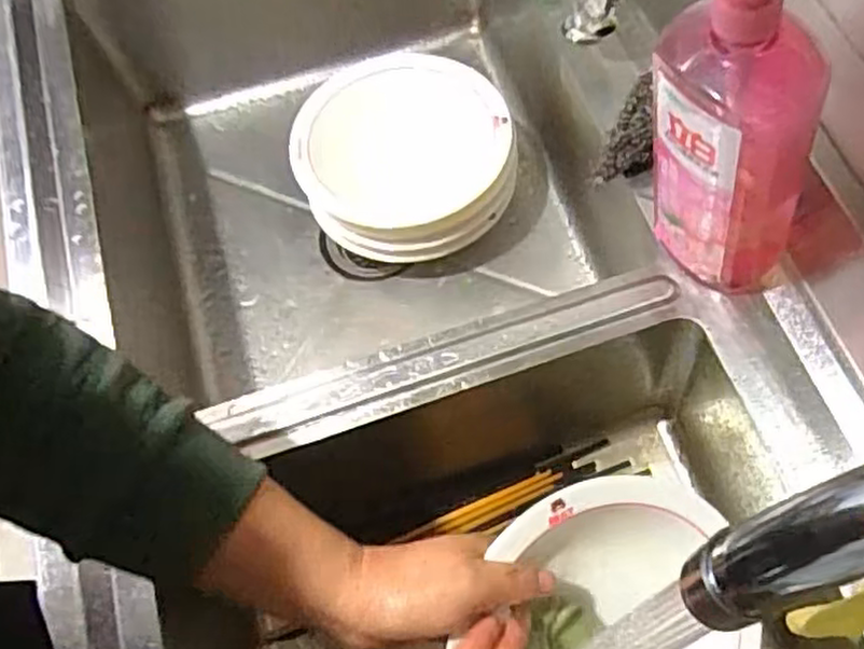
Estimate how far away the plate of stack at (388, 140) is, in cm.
75.9
